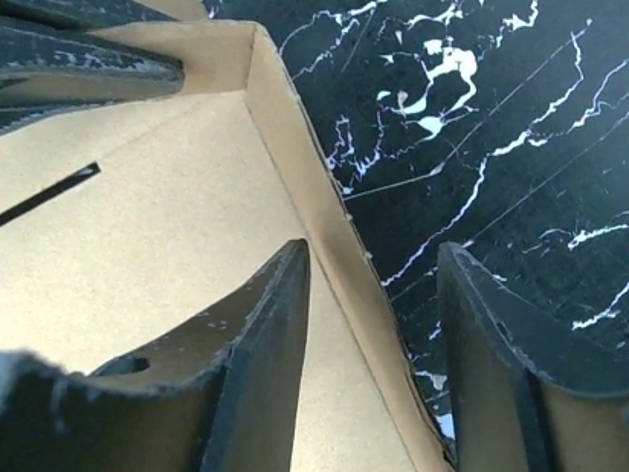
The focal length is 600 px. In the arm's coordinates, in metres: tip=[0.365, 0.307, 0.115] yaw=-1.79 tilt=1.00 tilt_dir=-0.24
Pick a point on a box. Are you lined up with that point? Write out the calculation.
Box: at (214, 176)
Where the gripper would land if it went straight down: (363, 254)
Gap right in the picture ≈ -0.046 m
Gap up in the picture ≈ 0.024 m
Picture right, in the arm's axes = (cos(yaw), sin(yaw)) = (cos(-1.79), sin(-1.79)) = (-0.217, -0.976)
Picture up, in the arm's axes = (-sin(yaw), cos(yaw)) = (0.976, -0.217)
Move = gap right · picture right + gap up · picture up = -0.046 · (-0.217, -0.976) + 0.024 · (0.976, -0.217) = (0.033, 0.040) m
Goal = tip + move = (0.365, 0.307) + (0.033, 0.040) = (0.398, 0.347) m
Distance to move = √(0.033² + 0.040²) = 0.052 m
Lined up (within 0.02 m)? 0.052 ≥ 0.02, so no
